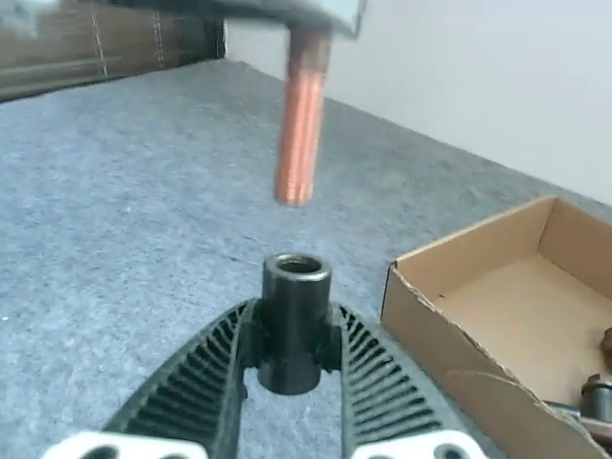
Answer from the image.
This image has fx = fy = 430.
> Looking at this photo, what's the depth of the surface at (392, 226)? I need it in cm.
35.8
> Looking at this photo, what's the depth of the black sleeve near (295, 277)? I need it in cm.
10.6
> Looking at this photo, what's the depth of the surface at (252, 51)? I need it in cm.
67.1
> Looking at this photo, what's the depth of the surface at (232, 98)? I need it in cm.
57.3
> Looking at this photo, what's the depth of the surface at (448, 289)? I need it in cm.
29.1
